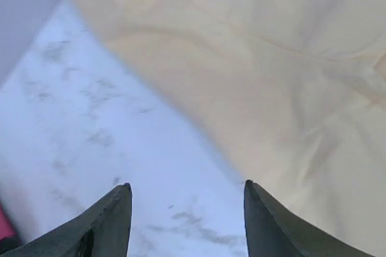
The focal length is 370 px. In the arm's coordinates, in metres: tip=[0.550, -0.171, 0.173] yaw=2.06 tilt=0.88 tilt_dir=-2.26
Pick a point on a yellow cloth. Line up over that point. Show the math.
Yellow cloth: pixel (337, 58)
Where the gripper would land: (273, 152)
Offset right in the picture ≈ 0.046 m
Offset up in the picture ≈ 0.071 m
Picture right, in the arm's axes = (cos(yaw), sin(yaw)) = (cos(2.06), sin(2.06)) = (-0.470, 0.883)
Picture up, in the arm's axes = (-sin(yaw), cos(yaw)) = (-0.883, -0.470)
Move = offset right * picture right + offset up * picture up = 0.046 * (-0.470, 0.883) + 0.071 * (-0.883, -0.470) = (-0.084, 0.007) m
Target = tip + move = (0.550, -0.171) + (-0.084, 0.007) = (0.466, -0.164) m
Length of the move = sqrt((-0.084)^2 + 0.007^2) = 0.084 m
Lined up before the move (within 0.02 m)? 0.084 >= 0.02, so no
